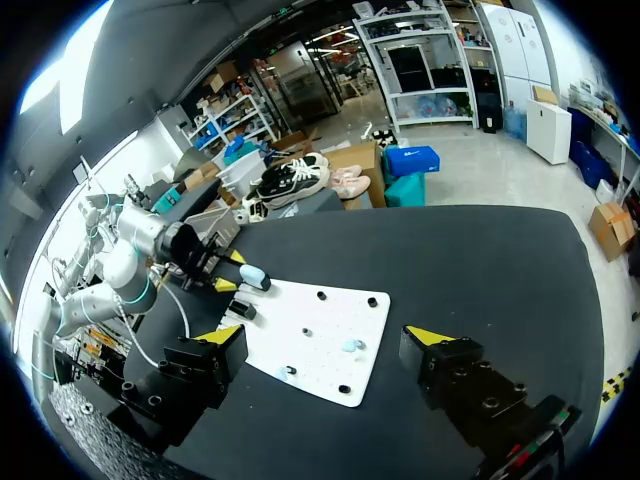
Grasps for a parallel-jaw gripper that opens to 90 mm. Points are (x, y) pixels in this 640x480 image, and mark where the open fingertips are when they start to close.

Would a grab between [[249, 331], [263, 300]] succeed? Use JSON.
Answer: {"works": true}

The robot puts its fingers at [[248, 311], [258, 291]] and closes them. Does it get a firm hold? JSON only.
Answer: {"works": false, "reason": "finger_hits_object"}

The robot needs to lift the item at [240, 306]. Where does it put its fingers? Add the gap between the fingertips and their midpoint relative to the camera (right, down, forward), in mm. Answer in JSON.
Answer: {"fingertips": [[239, 300], [257, 323]], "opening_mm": 79, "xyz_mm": [-136, 107, 348]}

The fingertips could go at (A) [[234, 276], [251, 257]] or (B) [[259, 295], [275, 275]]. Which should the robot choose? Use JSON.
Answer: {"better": "A", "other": "off_balance"}

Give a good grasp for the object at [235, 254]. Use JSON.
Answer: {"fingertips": [[239, 276], [253, 261]]}

